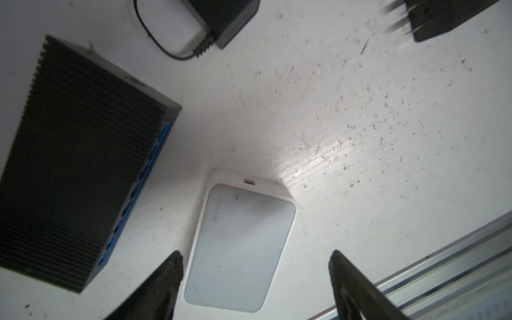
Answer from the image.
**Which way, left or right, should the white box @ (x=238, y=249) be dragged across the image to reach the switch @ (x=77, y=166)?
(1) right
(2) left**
(2)

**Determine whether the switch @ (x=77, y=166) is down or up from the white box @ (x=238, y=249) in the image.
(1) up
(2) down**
(1)

